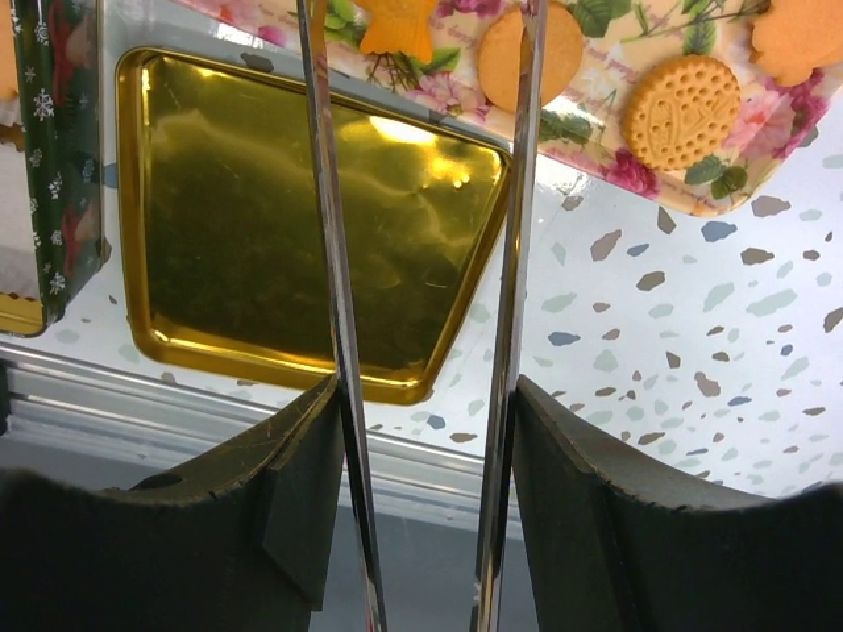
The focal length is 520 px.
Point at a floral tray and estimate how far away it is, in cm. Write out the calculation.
Pixel: (630, 33)
Opposite edges: (578, 74), (814, 125)
Span in the image = √((814 − 578)² + (125 − 74)²) = 241 px
Actual span ≈ 10.5 cm
Distance from the camera = focal length × actual span ÷ span in the image = 520 × 10.5 ÷ 241 = 22.7 cm
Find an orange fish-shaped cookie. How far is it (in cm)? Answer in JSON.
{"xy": [399, 29], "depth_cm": 19.9}
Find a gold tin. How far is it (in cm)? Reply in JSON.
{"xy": [224, 257], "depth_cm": 27.3}
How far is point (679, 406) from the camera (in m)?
0.362
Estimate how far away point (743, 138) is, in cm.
23.9
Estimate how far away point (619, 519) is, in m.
0.063
